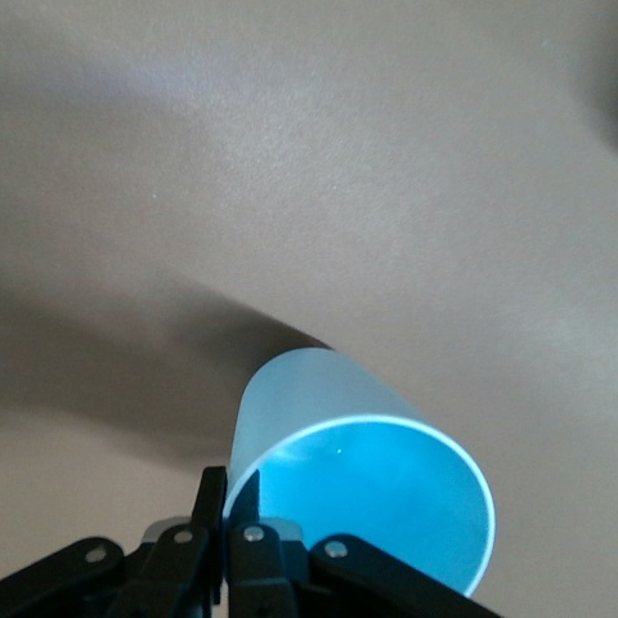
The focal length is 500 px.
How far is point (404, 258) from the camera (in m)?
0.19
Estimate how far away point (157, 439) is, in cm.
19.7
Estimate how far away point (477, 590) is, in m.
0.27
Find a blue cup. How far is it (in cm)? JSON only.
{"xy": [345, 457], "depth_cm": 20.4}
